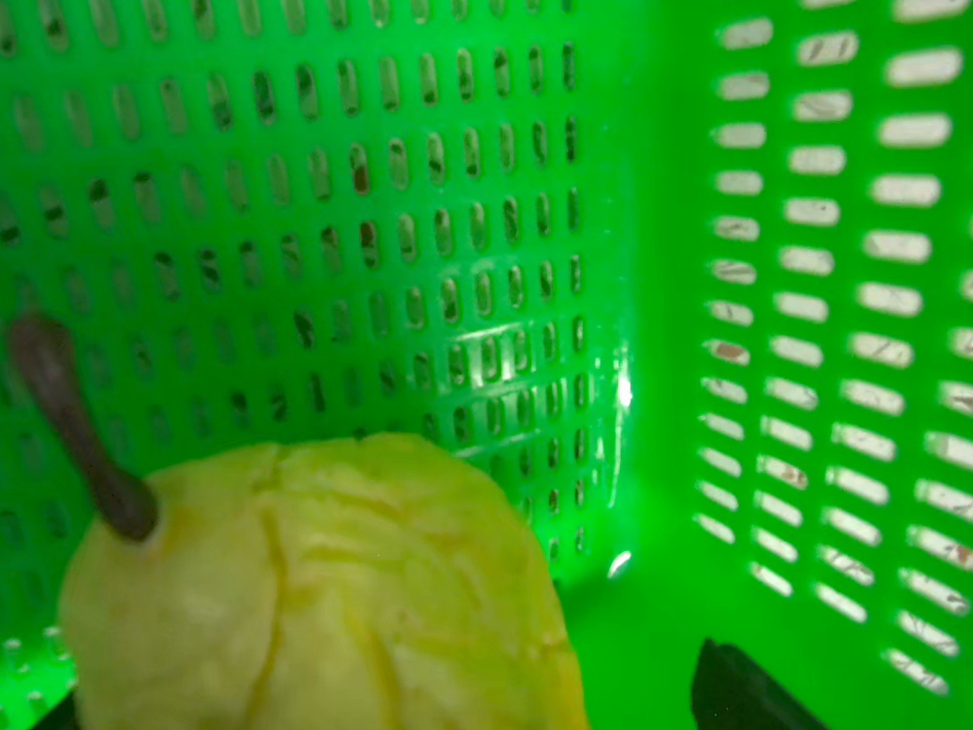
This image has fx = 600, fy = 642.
I need to point straight at the bumpy yellow fruit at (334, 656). How much left/right, how much up/down, in m? 0.009 m to the left and 0.031 m up.
